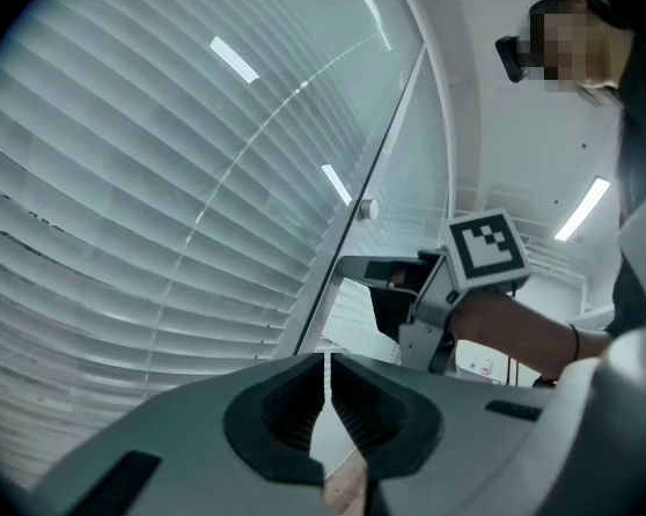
Input: dist point (439, 263) to point (427, 325)? Measure in centimetres. Reply in plain English.
Output: Just about 5.4 cm.
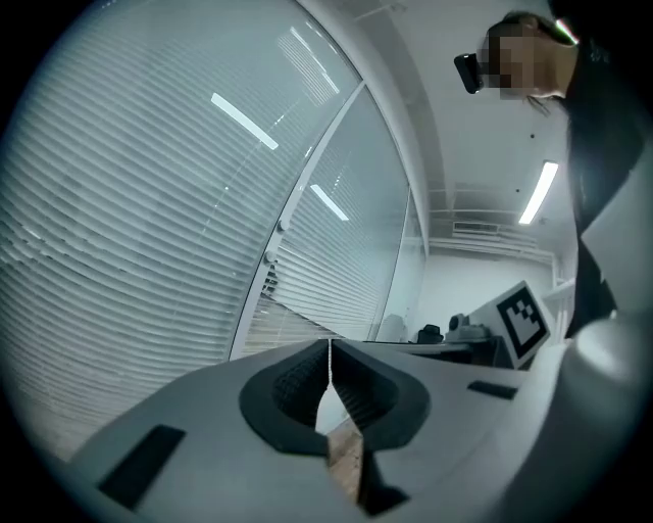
Input: dist point (456, 189) to point (457, 185)? Measure in centimetres. Reply in plain English.
Output: Just about 12.0 cm.
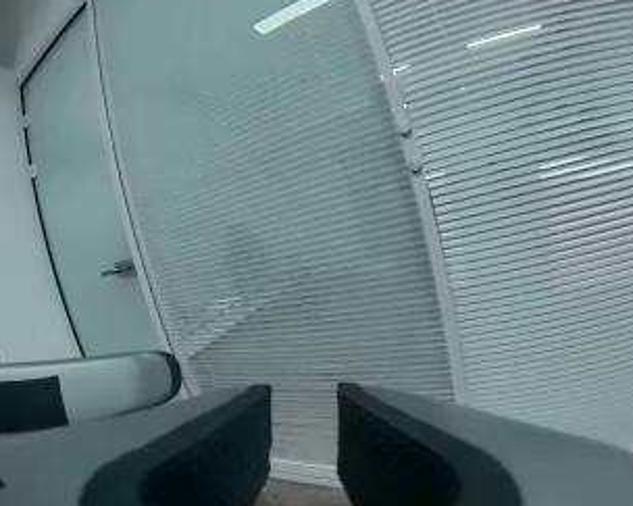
Input: dist point (248, 57) to point (398, 198)? Measure in centimetres. Reply in plain English.
Output: Just about 75.5 cm.
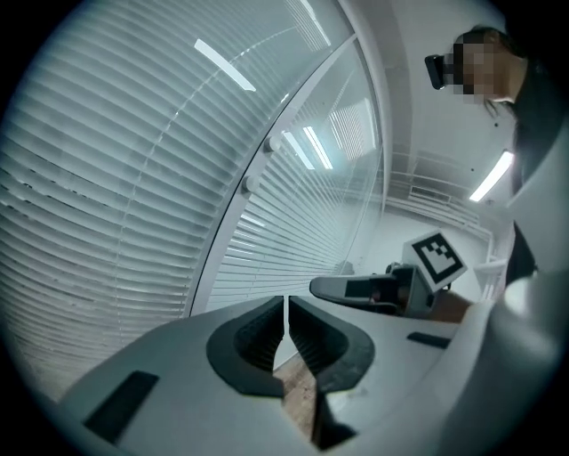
Input: dist point (387, 222) to point (388, 295)? Measure in centimetres. Reply in plain English.
Output: Just about 418.6 cm.
